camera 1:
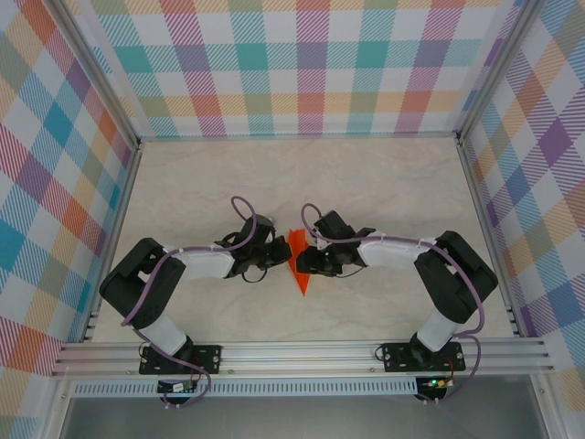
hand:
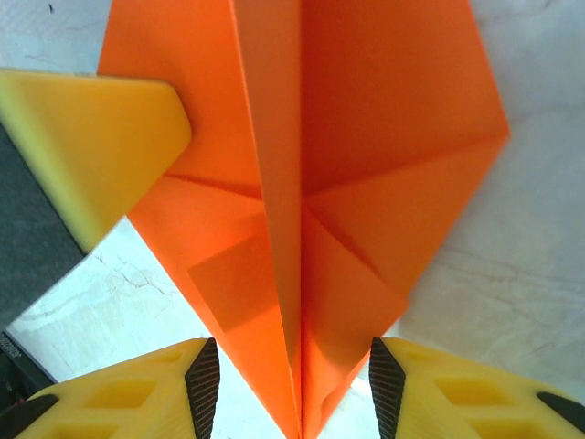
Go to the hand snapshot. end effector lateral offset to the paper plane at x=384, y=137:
Right: 2.0 cm
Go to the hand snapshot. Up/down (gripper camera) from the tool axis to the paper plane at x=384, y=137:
Up
